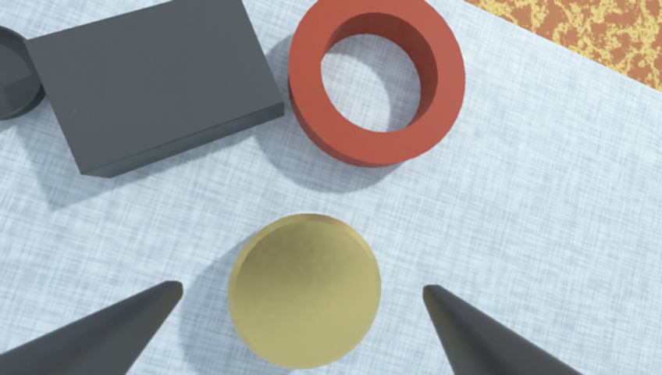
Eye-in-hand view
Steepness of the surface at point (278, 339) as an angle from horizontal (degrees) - 0°
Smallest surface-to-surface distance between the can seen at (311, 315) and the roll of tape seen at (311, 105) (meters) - 0.038 metres
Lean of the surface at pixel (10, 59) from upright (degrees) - 90°
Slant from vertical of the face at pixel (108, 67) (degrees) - 90°
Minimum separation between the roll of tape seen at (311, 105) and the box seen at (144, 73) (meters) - 0.007 metres
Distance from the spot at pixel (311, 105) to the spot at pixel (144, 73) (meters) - 0.091 metres
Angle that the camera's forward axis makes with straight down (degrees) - 10°
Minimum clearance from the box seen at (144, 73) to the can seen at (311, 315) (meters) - 0.060 metres
